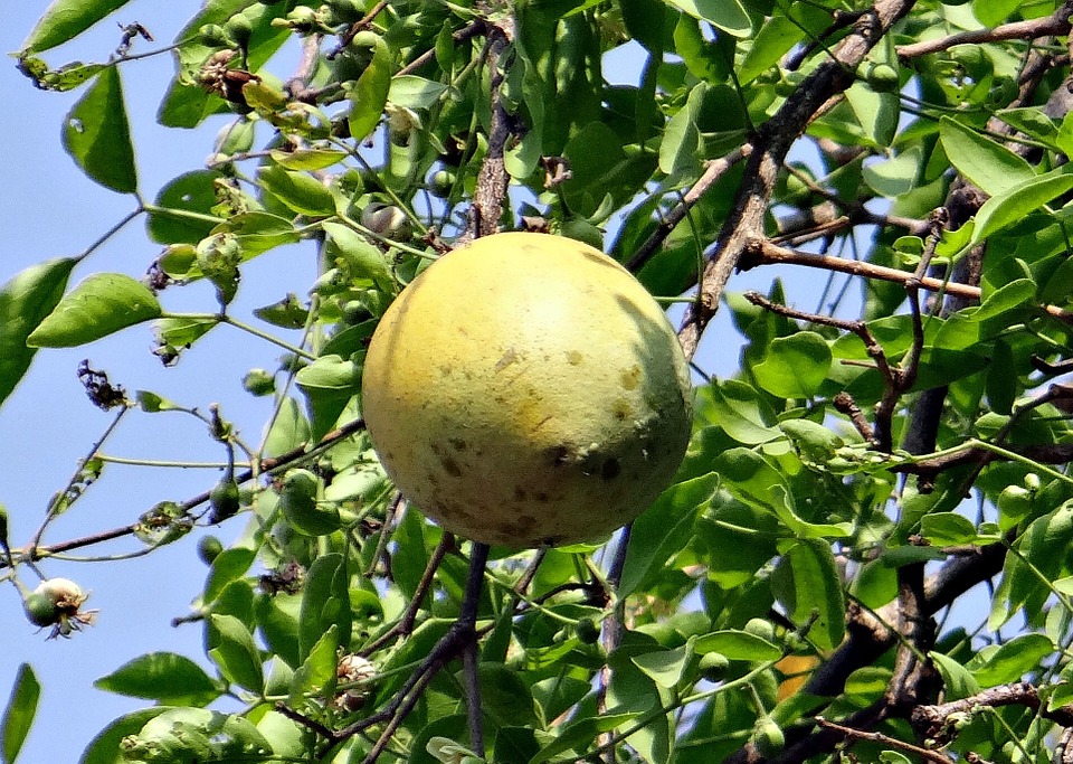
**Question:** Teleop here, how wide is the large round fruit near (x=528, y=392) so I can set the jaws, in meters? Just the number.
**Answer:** 0.092

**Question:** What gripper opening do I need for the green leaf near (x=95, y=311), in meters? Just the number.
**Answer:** 0.018

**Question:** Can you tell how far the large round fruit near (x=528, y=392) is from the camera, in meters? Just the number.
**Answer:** 0.546

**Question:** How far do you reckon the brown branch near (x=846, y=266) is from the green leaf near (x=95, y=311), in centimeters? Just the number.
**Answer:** 25.2

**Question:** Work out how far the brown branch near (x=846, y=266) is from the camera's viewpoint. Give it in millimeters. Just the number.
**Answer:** 678

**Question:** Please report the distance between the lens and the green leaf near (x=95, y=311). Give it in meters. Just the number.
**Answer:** 0.606

